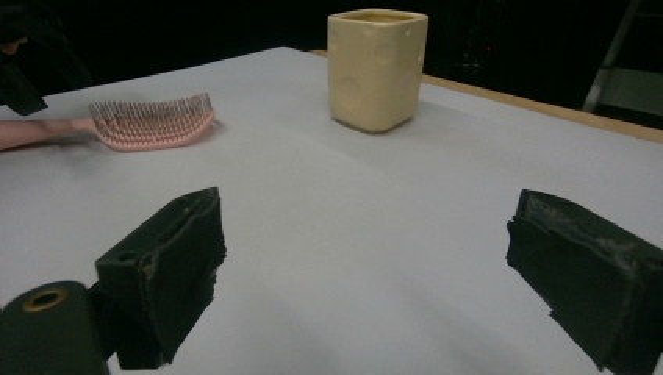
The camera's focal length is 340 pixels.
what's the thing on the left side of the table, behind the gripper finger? a pink hairbrush
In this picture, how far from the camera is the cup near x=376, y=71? about 31.9 cm
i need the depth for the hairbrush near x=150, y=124 about 35.9 cm
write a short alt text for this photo robot gripper over a white tabletop
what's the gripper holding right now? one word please nothing
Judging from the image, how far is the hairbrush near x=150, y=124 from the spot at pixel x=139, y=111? about 2.6 cm
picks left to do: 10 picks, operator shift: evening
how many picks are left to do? 10 picks
